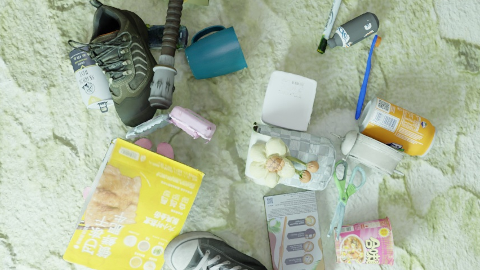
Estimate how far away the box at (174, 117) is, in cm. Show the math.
Edges: (127, 131), (214, 132)
Actual size parallel to the image plane: about 15.5 cm
Size in the image = sqrt((214 - 127)^2 + (132 - 131)^2) = 87 px
Focal length: about 520 px
Depth = focal length * actual size / size in the image = 520 * 15.5 / 87 = 92.6 cm
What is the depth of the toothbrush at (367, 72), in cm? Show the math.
Edges: (378, 35), (355, 119)
Actual size parallel to the image plane: about 17.9 cm
Size in the image = sqrt((378 - 355)^2 + (119 - 35)^2) = 87 px
Depth = focal length * actual size / size in the image = 520 * 17.9 / 87 = 107.0 cm
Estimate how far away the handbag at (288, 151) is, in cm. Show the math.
Edges: (247, 151), (333, 169)
Actual size parallel to the image plane: about 16.6 cm
Size in the image = sqrt((333 - 247)^2 + (169 - 151)^2) = 88 px
Depth = focal length * actual size / size in the image = 520 * 16.6 / 88 = 98.1 cm
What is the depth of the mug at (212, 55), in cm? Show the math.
Edges: (187, 61), (239, 43)
Actual size parallel to the image plane: about 10.7 cm
Size in the image = sqrt((239 - 187)^2 + (61 - 43)^2) = 55 px
Depth = focal length * actual size / size in the image = 520 * 10.7 / 55 = 101.2 cm
